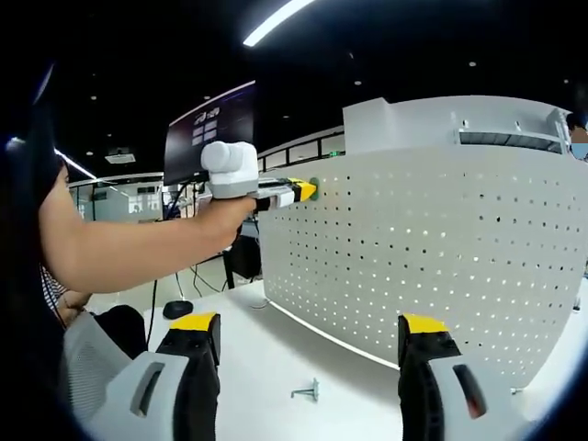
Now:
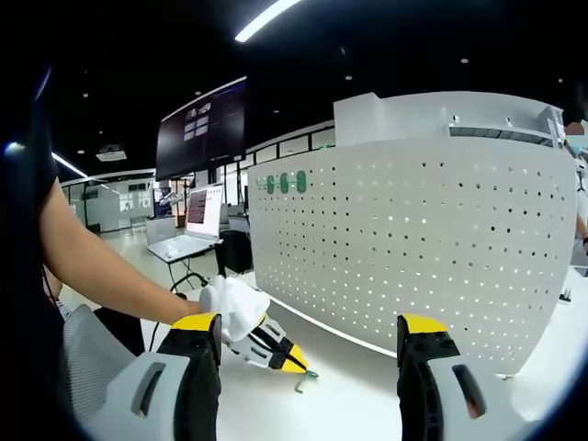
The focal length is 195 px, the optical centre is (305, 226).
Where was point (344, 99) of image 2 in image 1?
[354, 104]
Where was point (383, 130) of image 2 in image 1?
[393, 136]
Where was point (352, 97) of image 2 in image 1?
[361, 103]
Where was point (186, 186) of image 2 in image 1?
[196, 190]
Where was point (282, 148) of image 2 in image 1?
[292, 153]
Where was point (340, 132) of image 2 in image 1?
[350, 139]
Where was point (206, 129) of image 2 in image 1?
[214, 133]
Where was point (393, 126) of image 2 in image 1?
[403, 131]
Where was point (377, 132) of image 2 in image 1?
[386, 138]
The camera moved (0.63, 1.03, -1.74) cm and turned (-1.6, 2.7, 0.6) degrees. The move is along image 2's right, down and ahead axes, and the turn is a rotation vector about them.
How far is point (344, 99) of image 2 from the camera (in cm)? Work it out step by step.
Same point in image 1: (354, 104)
Lens distortion: too large to triangulate
Estimated depth ≈ 266.5 cm
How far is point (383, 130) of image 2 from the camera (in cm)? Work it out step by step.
Same point in image 1: (393, 136)
Lens distortion: too large to triangulate
Estimated depth ≈ 242.3 cm
